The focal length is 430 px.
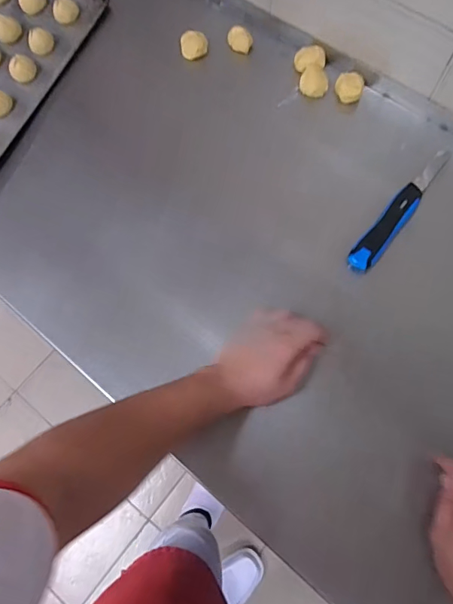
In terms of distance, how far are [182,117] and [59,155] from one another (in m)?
0.200

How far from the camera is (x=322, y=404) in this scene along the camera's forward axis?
51.8cm

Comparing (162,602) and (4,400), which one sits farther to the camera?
(4,400)

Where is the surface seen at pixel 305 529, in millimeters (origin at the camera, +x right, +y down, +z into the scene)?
(88, 254, 484)

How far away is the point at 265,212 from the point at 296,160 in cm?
10.3

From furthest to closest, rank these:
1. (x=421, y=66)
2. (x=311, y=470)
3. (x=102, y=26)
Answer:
(x=102, y=26) → (x=421, y=66) → (x=311, y=470)

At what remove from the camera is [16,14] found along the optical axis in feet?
2.527

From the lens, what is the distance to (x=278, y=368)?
0.485m

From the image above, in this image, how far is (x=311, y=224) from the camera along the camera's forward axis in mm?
634

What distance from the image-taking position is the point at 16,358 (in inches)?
56.25

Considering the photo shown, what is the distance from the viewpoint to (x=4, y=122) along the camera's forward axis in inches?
27.03

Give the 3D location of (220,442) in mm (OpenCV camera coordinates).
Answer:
(-7, 167, 516)

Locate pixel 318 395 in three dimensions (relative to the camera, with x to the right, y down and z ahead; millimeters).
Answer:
(111, 112, 520)

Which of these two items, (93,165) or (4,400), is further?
(4,400)

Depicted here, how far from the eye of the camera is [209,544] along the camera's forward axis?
0.753 m

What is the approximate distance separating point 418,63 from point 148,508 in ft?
4.146

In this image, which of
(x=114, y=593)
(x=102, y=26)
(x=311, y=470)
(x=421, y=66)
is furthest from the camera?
(x=102, y=26)

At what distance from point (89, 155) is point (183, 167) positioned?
0.140 m

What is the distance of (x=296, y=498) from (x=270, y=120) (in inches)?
21.57

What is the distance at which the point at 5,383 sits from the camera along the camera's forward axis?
1.411 metres

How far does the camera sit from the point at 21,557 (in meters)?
0.234

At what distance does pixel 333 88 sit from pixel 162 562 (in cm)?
77.3

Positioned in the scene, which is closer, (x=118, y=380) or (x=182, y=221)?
(x=118, y=380)
